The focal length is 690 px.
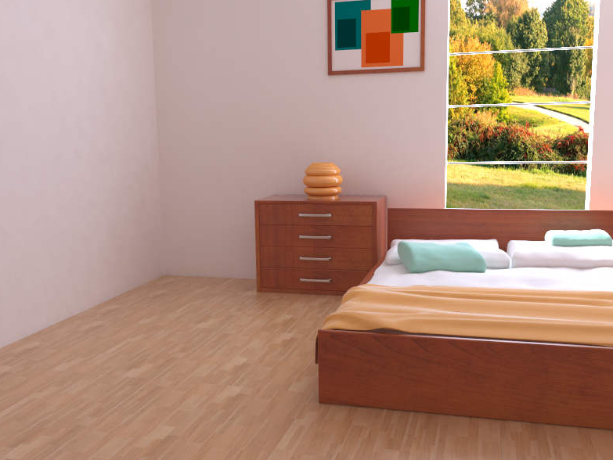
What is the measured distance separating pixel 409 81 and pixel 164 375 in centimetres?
263

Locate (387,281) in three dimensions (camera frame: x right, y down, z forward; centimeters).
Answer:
(40, 26, 346)

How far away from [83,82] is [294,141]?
148 centimetres

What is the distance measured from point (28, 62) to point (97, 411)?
2.00 metres

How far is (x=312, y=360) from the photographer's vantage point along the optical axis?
3.24 meters

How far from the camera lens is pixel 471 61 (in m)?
6.49

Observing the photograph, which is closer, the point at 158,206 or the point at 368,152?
the point at 368,152

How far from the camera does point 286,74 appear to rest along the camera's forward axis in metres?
4.84

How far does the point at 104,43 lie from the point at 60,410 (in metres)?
2.59

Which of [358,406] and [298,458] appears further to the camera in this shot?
[358,406]

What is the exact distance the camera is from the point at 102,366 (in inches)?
125

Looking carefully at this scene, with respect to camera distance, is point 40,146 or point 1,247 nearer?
point 1,247

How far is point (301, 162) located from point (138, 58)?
1.35 meters

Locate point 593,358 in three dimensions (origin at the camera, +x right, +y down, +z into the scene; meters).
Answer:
(1.00, 0.45, 2.44)

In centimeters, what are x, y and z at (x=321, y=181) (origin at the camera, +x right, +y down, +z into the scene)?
(10, -31, 452)

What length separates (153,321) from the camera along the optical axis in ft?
12.9

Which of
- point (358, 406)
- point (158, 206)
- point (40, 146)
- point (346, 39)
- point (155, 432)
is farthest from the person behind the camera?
point (158, 206)

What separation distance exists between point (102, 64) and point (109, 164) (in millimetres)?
633

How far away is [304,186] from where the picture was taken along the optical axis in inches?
194

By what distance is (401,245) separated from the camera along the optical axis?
385cm

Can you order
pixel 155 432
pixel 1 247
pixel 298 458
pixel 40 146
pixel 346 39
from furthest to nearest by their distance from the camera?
pixel 346 39 → pixel 40 146 → pixel 1 247 → pixel 155 432 → pixel 298 458

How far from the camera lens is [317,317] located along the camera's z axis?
4011 millimetres

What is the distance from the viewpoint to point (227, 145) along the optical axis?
501 cm
